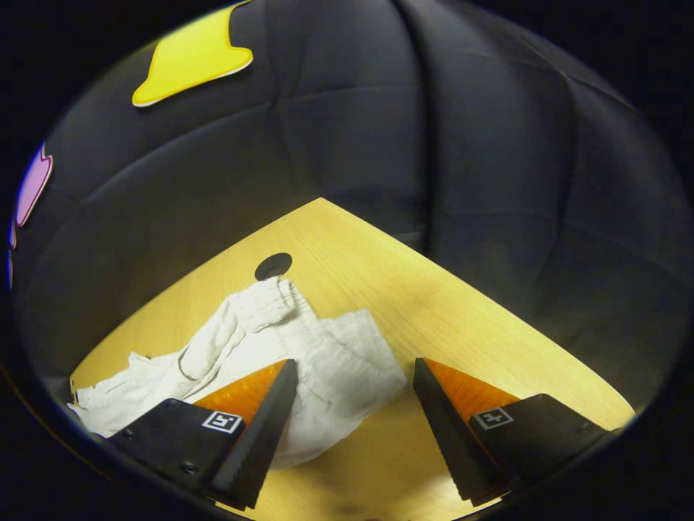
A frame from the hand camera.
Compute the depth of the tabletop @ (462, 318) in camera coordinates. No need to be exact. Tell me briefly.
Around 0.15 m.
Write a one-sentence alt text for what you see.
A two-fingered gripper hovers over a crumpled white fabric item on a light wooden table, with dark fabric hanging behind it.
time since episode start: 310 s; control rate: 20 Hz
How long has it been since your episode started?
310 s
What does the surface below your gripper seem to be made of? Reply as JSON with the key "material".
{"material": "wood or wood-look laminate"}
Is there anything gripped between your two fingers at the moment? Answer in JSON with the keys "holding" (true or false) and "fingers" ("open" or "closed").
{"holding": false, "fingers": "open"}
I want to know how far the point at (195, 184) is from the tabletop @ (462, 318). No need to be exact. Tell me briefly.
Roughly 0.35 m.
